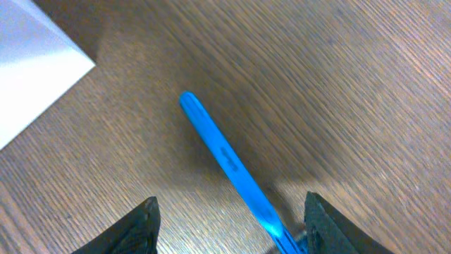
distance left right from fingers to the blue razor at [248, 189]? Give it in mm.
Around 13mm right.
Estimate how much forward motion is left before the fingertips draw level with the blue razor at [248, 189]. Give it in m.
I'd say 0.021m.
